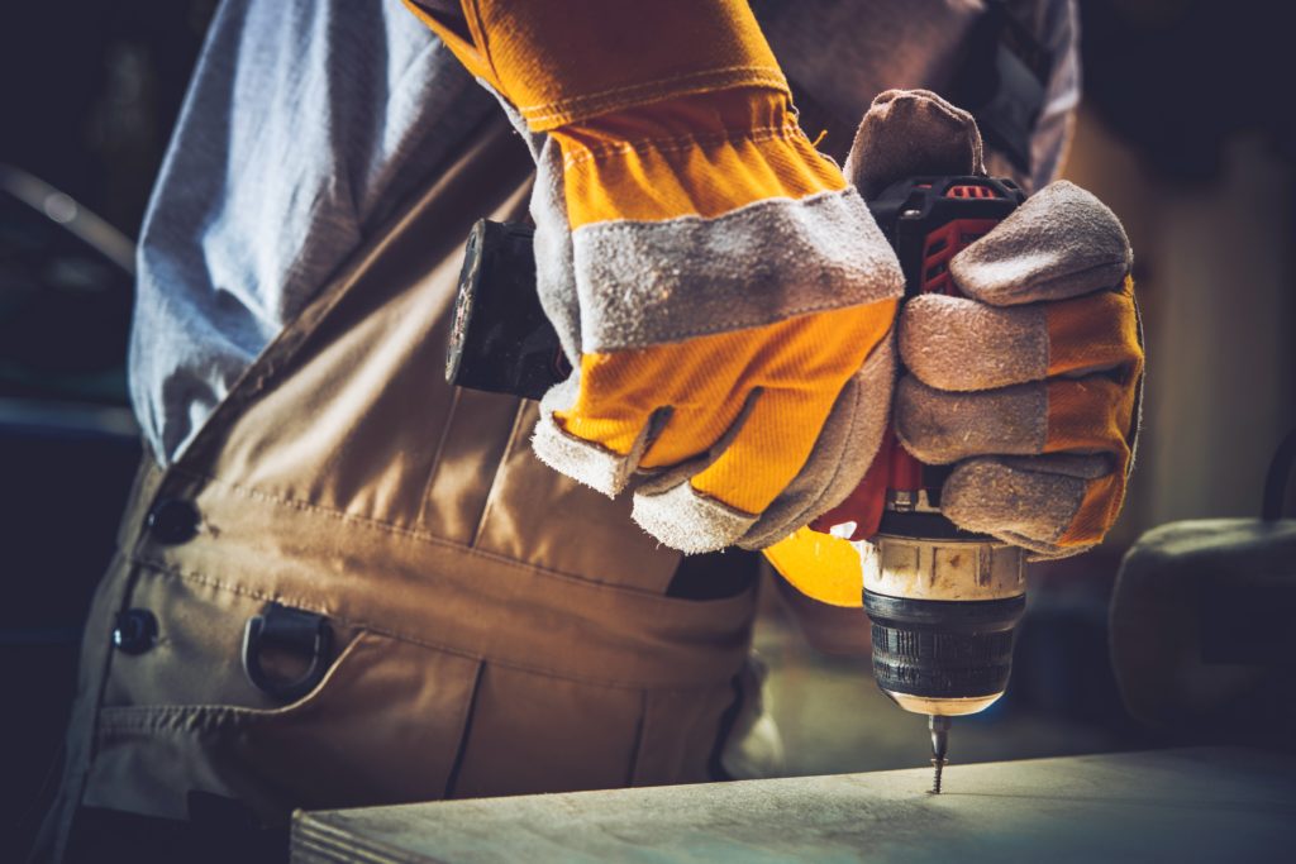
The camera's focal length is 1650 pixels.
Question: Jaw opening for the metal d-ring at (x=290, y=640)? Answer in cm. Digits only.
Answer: 3.4

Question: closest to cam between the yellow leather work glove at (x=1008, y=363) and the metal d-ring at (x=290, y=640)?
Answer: yellow leather work glove

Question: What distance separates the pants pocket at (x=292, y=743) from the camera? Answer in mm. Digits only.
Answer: 595

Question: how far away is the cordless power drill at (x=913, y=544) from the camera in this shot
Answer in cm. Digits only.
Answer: 53.0

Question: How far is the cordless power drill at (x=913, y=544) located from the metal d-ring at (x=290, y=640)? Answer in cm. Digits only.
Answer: 22.9

